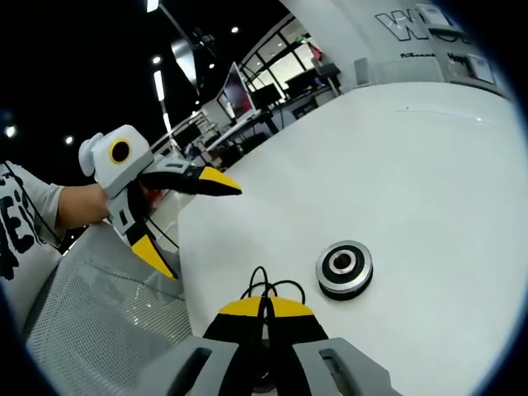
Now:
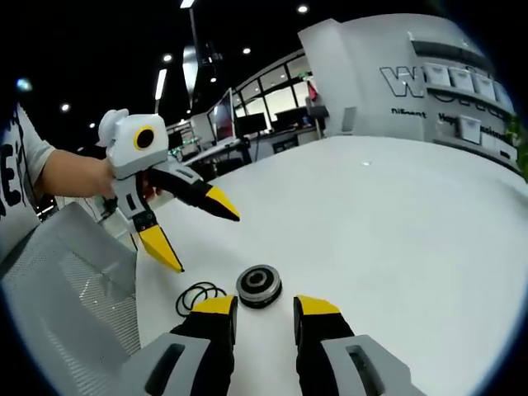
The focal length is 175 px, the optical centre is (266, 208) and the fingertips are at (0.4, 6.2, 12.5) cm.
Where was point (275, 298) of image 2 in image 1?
[367, 284]
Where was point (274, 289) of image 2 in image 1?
[366, 274]
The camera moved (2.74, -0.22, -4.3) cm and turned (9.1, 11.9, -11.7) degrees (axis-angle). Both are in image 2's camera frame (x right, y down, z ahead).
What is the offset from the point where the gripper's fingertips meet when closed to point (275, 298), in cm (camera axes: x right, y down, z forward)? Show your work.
Same point in image 1: (367, 284)
Lens distortion: too large to triangulate
Estimated depth ≈ 14.1 cm
Right of the camera ≈ 0.9 cm
Down from the camera ≈ 7.9 cm
From the fingertips = (right, down, depth) - fingertips = (0.9, 7.9, 14.1) - (0.4, 6.2, 12.5) = (0.5, 1.7, 1.6) cm
Between the fingers? no
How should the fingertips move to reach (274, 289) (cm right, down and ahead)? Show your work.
Same point in image 1: (366, 274)
Lens distortion: too large to triangulate
Estimated depth ≈ 13.9 cm
Right of the camera ≈ 0.7 cm
Down from the camera ≈ 7.0 cm
From the fingertips = (right, down, depth) - fingertips = (0.7, 7.0, 13.9) - (0.4, 6.2, 12.5) = (0.3, 0.8, 1.4) cm
Between the fingers? maybe
